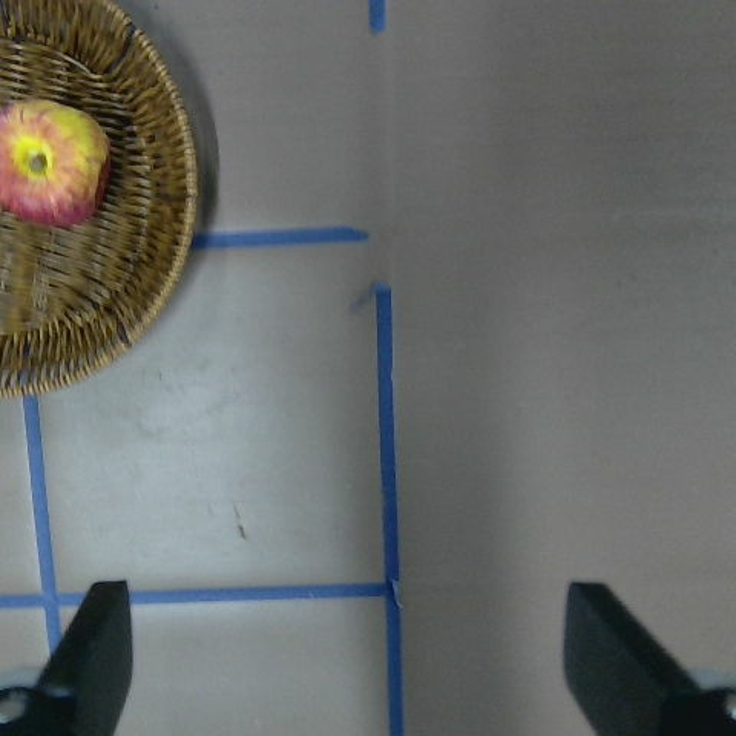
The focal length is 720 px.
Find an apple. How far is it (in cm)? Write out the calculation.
Pixel: (46, 149)
Edges: (31, 221), (60, 104)
Size in pixels = sqrt((60 - 31)^2 + (221 - 104)^2) = 121 px
Actual size: about 6.7 cm
Distance = focal length * actual size / size in pixels = 720 * 6.7 / 121 = 39.9 cm
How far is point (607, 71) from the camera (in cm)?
44.0
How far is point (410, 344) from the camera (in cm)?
47.3
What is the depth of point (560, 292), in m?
0.46
